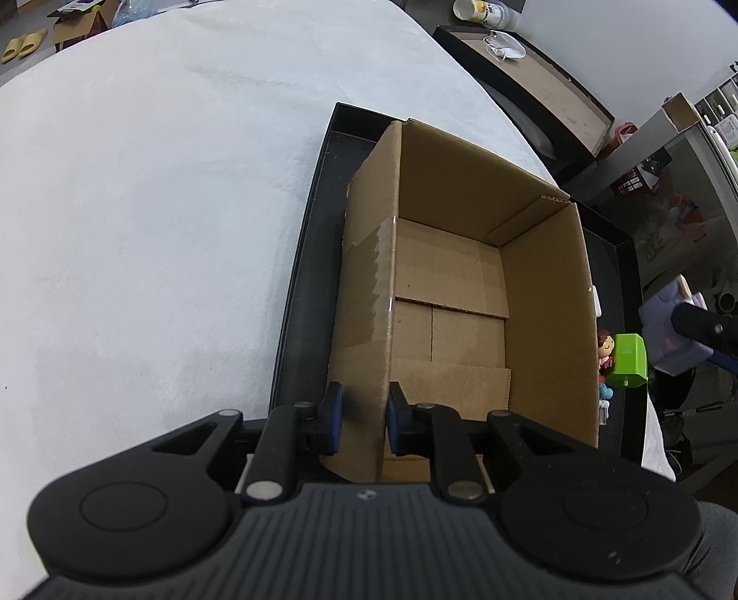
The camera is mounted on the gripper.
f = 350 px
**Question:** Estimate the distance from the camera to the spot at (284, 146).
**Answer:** around 26.6cm

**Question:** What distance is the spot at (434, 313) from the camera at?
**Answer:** around 24.4cm

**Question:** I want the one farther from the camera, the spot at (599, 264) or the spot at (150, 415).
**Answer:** the spot at (599, 264)

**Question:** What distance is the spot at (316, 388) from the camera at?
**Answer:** around 21.7cm

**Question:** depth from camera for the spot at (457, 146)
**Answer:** around 18.4cm

